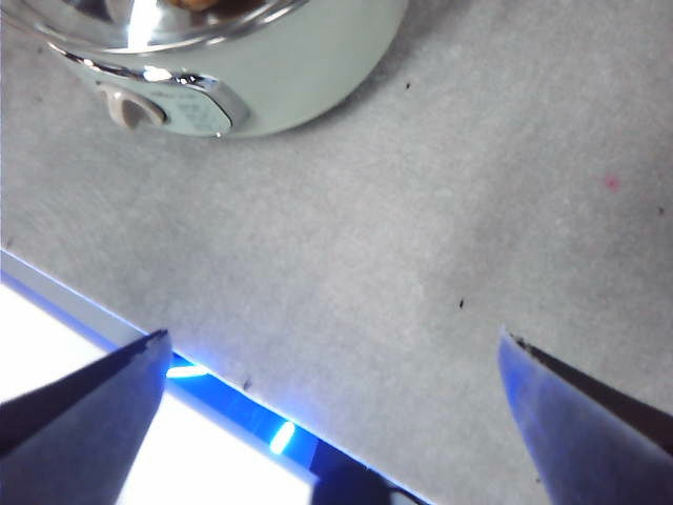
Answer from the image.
range to the pot located at (305, 74)	27.9 cm
the spot at pixel (274, 34) camera range	23.6 cm
line length the spot at pixel (578, 288) to the pot located at (305, 74)	23.1 cm
distance the spot at pixel (79, 189) to the spot at pixel (333, 182)	20.2 cm
the spot at pixel (387, 95) z-depth	35.8 cm
measured depth of the spot at pixel (355, 448)	33.2 cm
